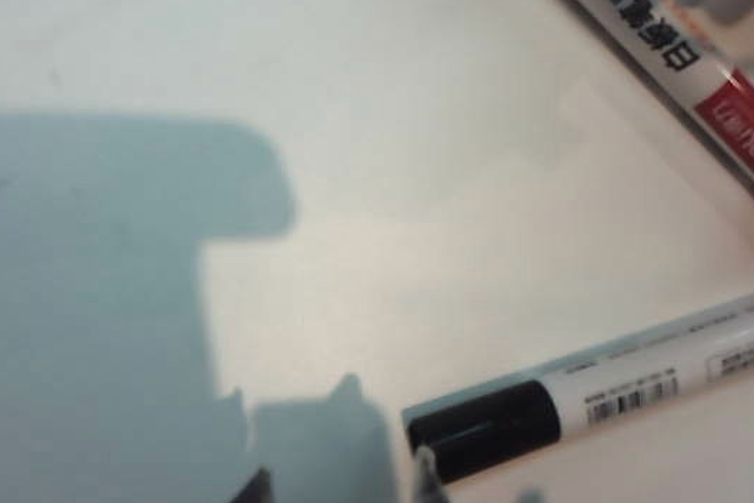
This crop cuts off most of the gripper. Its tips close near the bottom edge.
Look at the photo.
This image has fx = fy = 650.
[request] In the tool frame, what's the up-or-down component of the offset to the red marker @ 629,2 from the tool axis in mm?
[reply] up: 52 mm
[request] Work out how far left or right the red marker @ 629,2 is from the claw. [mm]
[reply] right: 63 mm
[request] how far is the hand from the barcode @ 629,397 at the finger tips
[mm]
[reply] 79 mm
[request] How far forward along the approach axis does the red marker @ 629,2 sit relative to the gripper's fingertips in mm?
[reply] 104 mm
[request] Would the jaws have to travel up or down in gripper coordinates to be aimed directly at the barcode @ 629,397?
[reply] down
